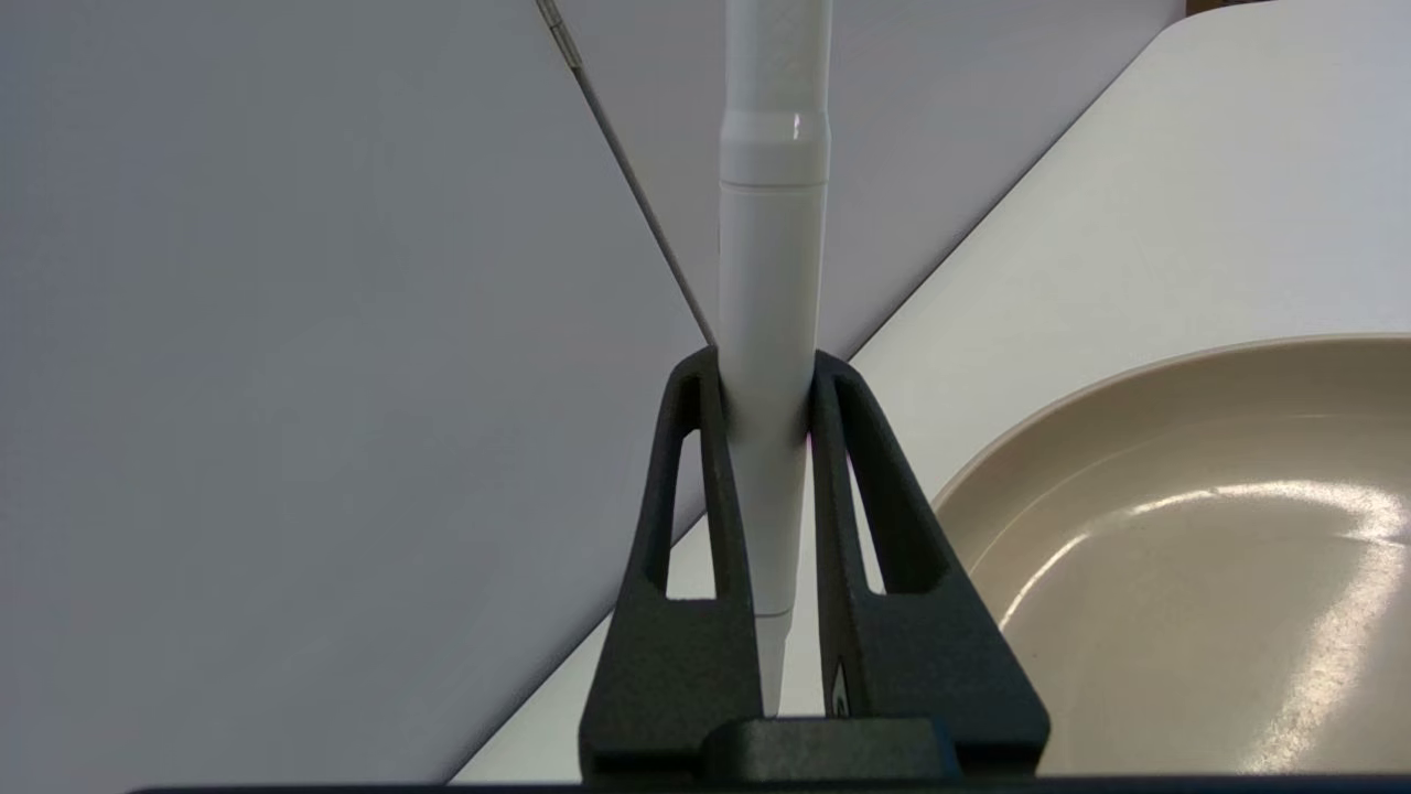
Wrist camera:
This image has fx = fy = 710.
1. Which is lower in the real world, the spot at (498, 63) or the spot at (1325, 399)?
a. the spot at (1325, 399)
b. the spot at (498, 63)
a. the spot at (1325, 399)
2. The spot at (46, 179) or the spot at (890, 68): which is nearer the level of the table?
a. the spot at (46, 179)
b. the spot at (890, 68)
b. the spot at (890, 68)
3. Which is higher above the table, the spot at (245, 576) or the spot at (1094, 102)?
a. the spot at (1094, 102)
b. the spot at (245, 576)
b. the spot at (245, 576)
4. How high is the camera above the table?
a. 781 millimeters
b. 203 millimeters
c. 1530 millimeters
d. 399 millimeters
b. 203 millimeters
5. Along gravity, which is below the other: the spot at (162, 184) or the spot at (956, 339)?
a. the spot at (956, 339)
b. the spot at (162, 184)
a. the spot at (956, 339)
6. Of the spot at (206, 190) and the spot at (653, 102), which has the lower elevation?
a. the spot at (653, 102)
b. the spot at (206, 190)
a. the spot at (653, 102)
